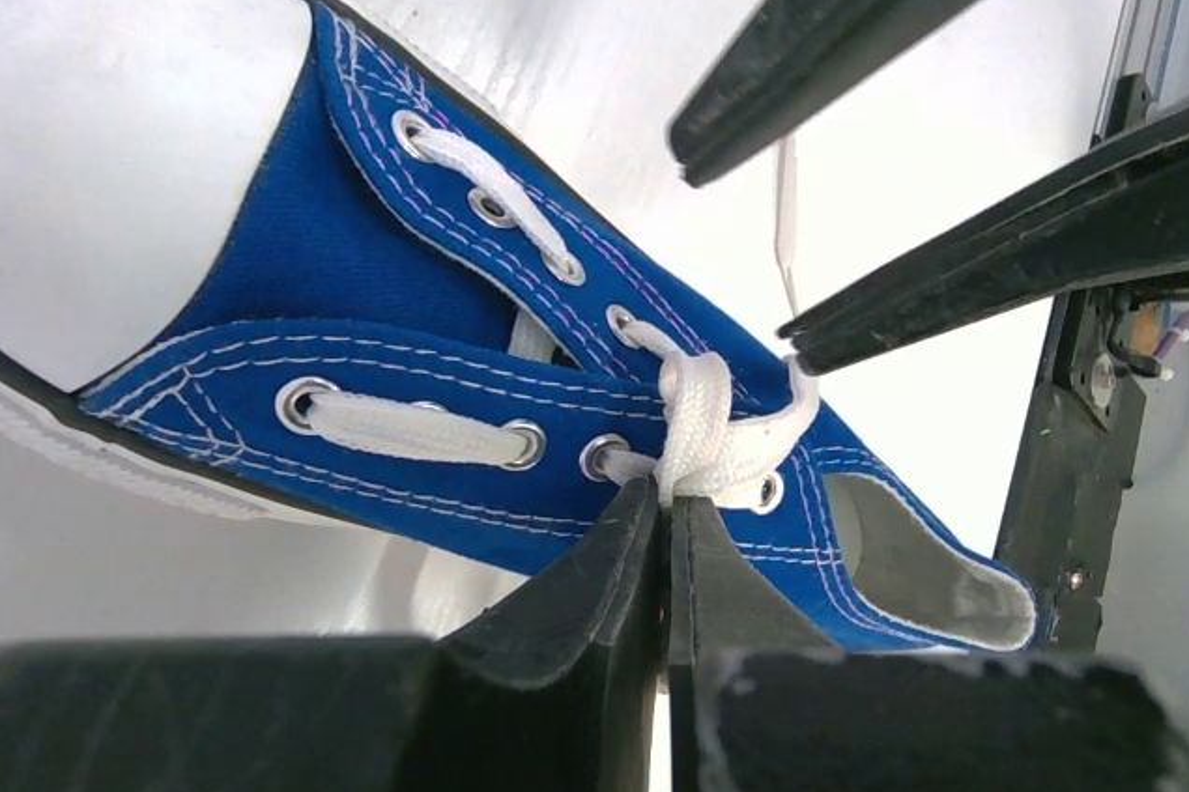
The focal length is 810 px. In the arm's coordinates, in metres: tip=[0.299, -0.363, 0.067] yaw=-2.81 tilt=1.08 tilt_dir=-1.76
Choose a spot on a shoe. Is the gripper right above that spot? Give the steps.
Shoe: pixel (266, 292)
Going straight down, the gripper lands at: (510, 470)
Offset right in the picture ≈ -0.065 m
Offset up in the picture ≈ 0.033 m
Picture right, in the arm's axes = (cos(yaw), sin(yaw)) = (cos(-2.81), sin(-2.81)) = (-0.946, -0.326)
Picture up, in the arm's axes = (-sin(yaw), cos(yaw)) = (0.326, -0.946)
Move = offset right × picture right + offset up × picture up = -0.065 × (-0.946, -0.326) + 0.033 × (0.326, -0.946) = (0.072, -0.010) m
New position = tip + move = (0.299, -0.363) + (0.072, -0.010) = (0.371, -0.373) m
Length of the move = √(0.072² + (-0.010)²) = 0.073 m
Lined up (within 0.02 m)? 0.073 ≥ 0.02, so no
